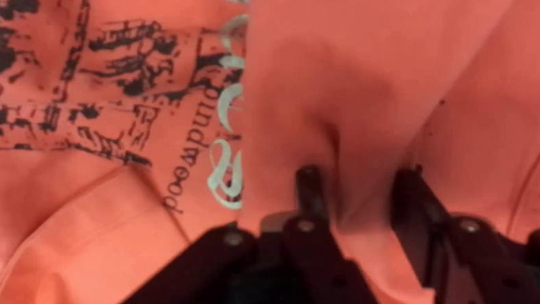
Q1. Distance of the point at (214, 157) from the lens? Reply in plain English.
A1. The picture puts the point at (214, 157) at a depth of 18.5 cm.

Q2. Any idea how far the point at (438, 95) is from the point at (32, 121)? Reply in plain English.
A2. The point at (438, 95) and the point at (32, 121) sit about 13.6 cm from each other.

Q3. How much is the distance from the point at (372, 140) to the point at (383, 176)? Reply in plain English.
A3. A straight line from the point at (372, 140) to the point at (383, 176) would be 1.2 cm long.

Q4. how far is it the point at (125, 27) to the point at (150, 290)
Reply in plain English.
A4. The segment joining the point at (125, 27) and the point at (150, 290) has a length of 10.5 cm.

